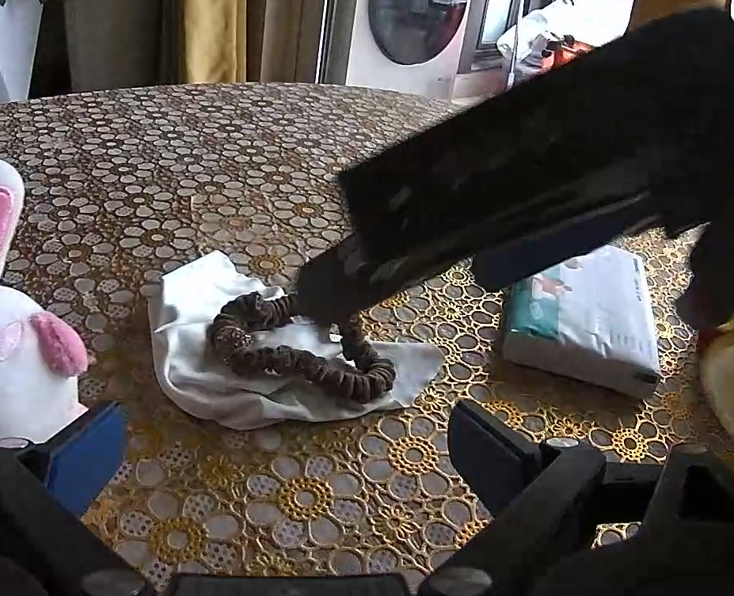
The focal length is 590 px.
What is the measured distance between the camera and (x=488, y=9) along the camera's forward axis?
2147 millimetres

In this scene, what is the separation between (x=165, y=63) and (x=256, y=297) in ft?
4.614

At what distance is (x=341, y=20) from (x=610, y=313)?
1504 millimetres

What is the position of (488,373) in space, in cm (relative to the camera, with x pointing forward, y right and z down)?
(27.7, 5.8, 3.6)

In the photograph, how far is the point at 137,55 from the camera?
1.419 metres

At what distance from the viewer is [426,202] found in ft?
0.379

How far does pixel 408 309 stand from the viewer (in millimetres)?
307

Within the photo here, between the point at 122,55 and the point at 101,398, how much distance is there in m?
1.476

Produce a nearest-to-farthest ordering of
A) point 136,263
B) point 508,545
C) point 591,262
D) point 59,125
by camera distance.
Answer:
point 508,545
point 136,263
point 591,262
point 59,125

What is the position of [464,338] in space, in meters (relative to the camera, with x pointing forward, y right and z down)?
(0.295, 0.049, 0.020)

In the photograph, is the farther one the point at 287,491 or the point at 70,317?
the point at 70,317

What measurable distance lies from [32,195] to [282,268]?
0.175 metres

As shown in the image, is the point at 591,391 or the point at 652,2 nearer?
the point at 591,391

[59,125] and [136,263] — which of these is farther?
[59,125]

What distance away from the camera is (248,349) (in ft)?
0.764

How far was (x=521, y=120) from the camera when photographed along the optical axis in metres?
0.105

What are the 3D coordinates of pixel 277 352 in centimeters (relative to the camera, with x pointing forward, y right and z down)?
(23.2, -3.5, 2.2)

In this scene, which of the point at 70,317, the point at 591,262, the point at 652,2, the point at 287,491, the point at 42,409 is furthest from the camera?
the point at 652,2

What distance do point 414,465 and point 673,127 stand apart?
169 mm

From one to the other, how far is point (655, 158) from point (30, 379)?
0.552 feet

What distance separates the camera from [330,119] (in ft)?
1.629

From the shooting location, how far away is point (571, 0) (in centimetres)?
234.8

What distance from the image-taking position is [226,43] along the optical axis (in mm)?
1393
